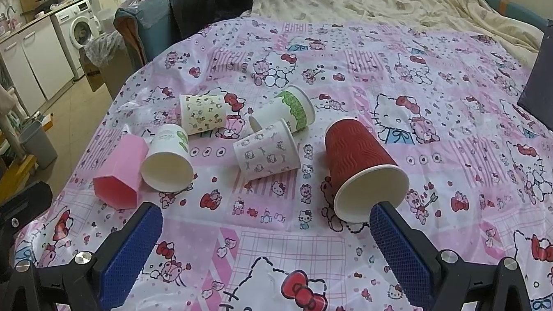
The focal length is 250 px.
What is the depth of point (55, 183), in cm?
103.6
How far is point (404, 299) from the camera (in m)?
0.181
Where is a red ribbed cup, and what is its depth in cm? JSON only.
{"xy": [362, 163], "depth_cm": 23.9}
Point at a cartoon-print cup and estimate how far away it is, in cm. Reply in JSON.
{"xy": [267, 150], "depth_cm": 30.2}
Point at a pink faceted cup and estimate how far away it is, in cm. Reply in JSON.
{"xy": [119, 171], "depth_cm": 26.9}
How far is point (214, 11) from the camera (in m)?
1.005
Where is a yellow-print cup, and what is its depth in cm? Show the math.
Position in the image: (203, 113)
Edge pixels: (181, 115), (225, 112)
Apparent span = sqrt((225 - 181)**2 + (115 - 112)**2) = 44 px
Actual span ~ 6.9 cm
Distance = focal length * actual span / apparent span = 250 * 6.9 / 44 = 39.2 cm
